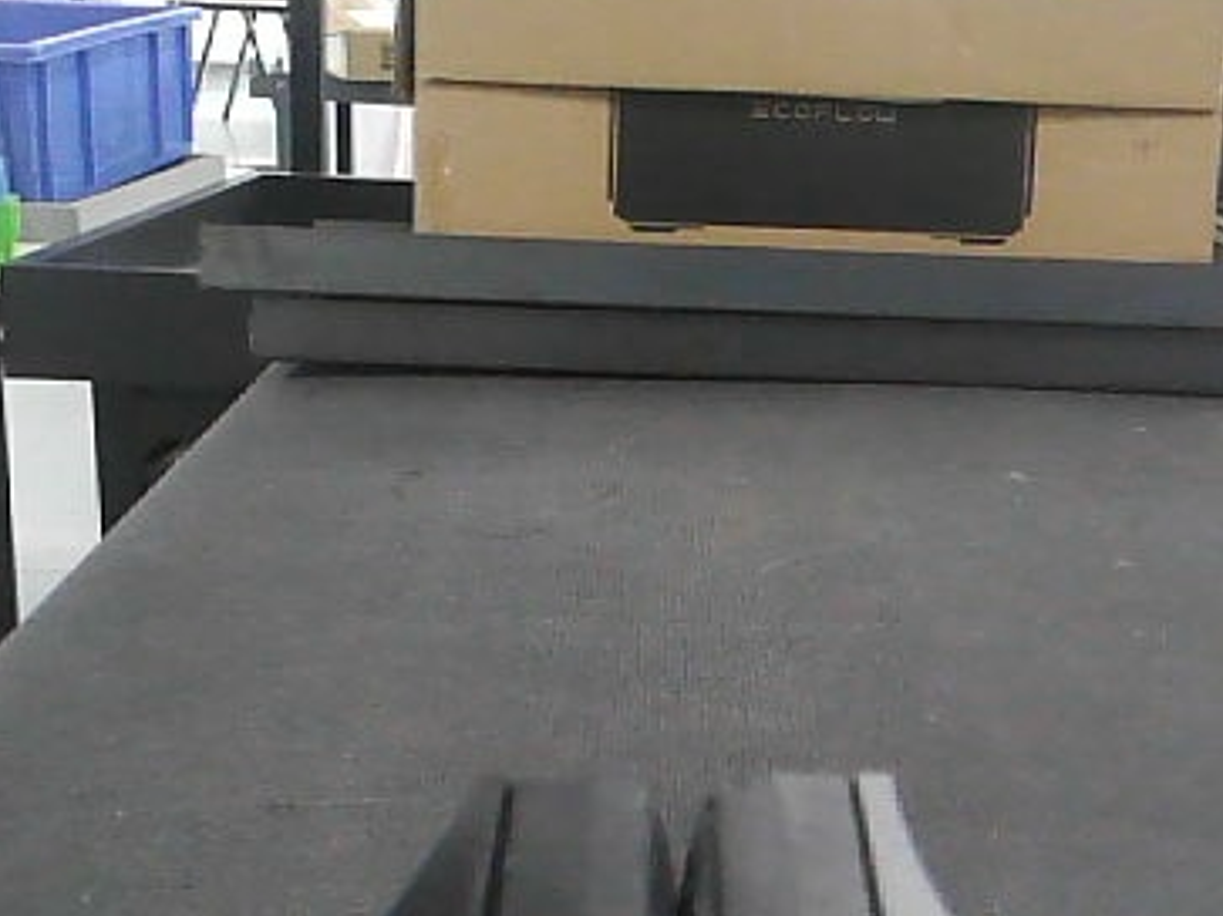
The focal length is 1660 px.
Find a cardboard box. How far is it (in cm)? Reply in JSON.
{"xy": [682, 52], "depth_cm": 92.8}
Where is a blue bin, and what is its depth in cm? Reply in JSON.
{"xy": [69, 85], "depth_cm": 151.2}
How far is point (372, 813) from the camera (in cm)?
48.0
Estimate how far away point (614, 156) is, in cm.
94.0
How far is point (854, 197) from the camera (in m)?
0.947
